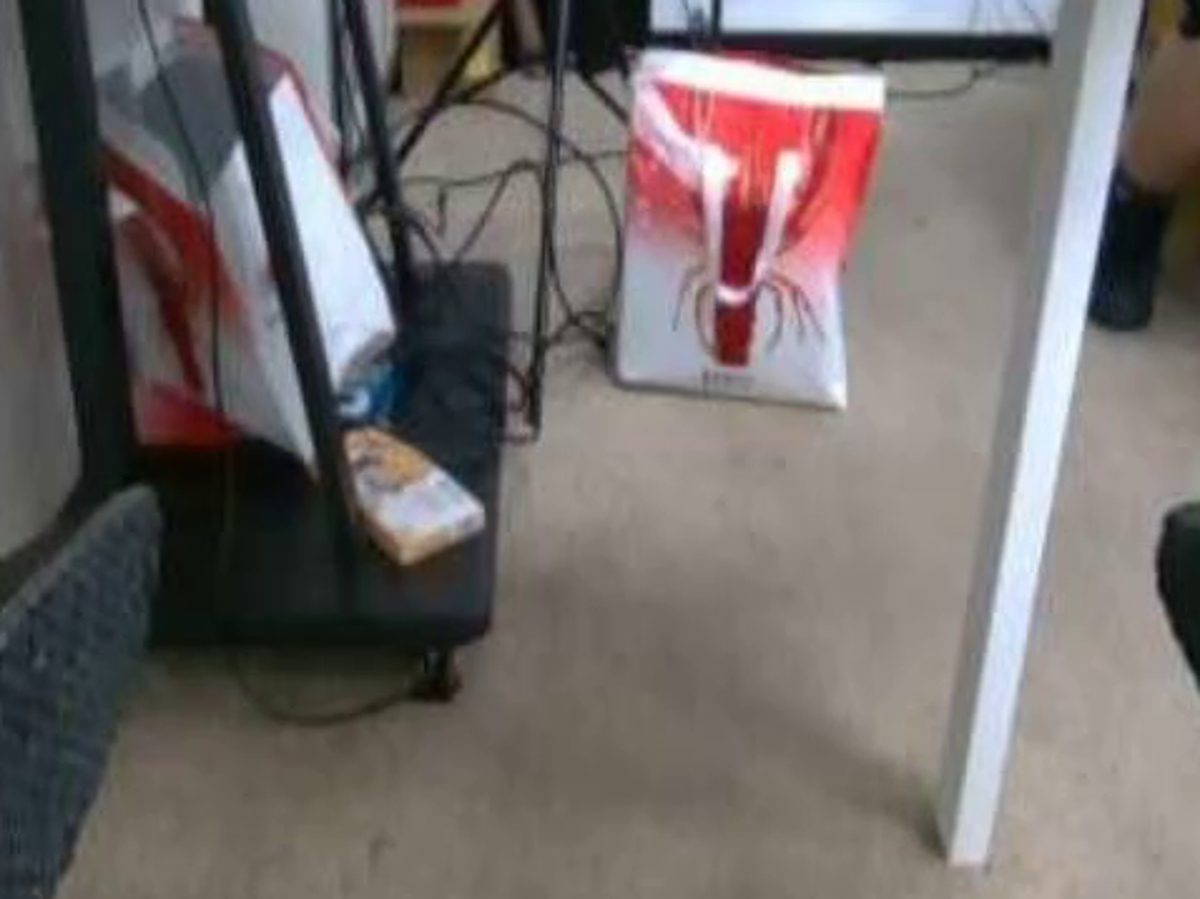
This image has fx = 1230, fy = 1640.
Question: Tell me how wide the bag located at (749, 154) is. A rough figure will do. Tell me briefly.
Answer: Around 0.3 m, I'd say.

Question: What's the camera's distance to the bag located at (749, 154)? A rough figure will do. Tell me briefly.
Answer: About 1.4 m.

